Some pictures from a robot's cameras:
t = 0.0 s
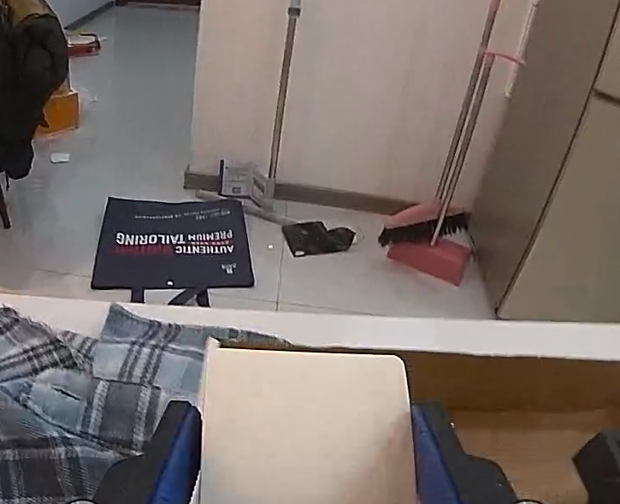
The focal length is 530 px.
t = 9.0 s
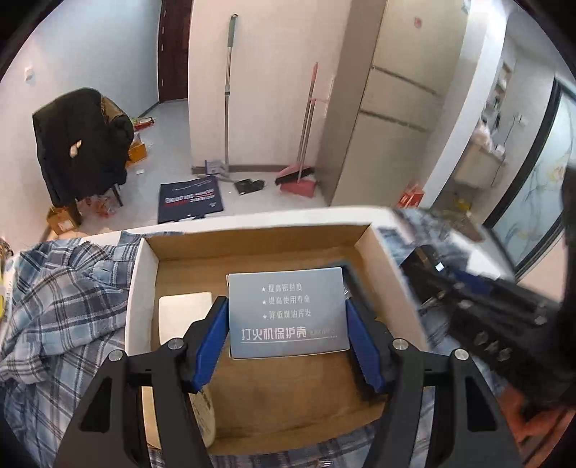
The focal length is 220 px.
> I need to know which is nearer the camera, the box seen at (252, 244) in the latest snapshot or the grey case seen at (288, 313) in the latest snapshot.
Closer: the grey case
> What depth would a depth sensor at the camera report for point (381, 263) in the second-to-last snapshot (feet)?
Somewhere near 5.1 ft.
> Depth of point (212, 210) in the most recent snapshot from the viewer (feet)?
Its depth is about 4.3 ft.
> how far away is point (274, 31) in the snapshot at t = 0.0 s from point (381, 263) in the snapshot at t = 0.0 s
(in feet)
I get 2.5 ft.
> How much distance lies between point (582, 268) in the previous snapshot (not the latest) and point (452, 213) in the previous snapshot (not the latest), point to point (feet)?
About 1.6 ft apart.
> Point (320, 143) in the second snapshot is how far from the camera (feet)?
Point (320, 143) in the second snapshot sits about 4.9 ft away.
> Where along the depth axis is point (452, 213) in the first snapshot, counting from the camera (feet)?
5.5 ft, roughly.
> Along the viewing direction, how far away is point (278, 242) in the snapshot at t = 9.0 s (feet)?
0.7 ft.
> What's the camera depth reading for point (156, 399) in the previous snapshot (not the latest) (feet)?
Around 0.7 ft.
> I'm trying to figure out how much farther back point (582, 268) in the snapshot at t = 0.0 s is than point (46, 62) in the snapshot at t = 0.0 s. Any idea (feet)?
0.7 ft farther.
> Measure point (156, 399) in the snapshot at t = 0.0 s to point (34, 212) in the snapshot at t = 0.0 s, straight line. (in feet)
Approximately 5.0 ft.
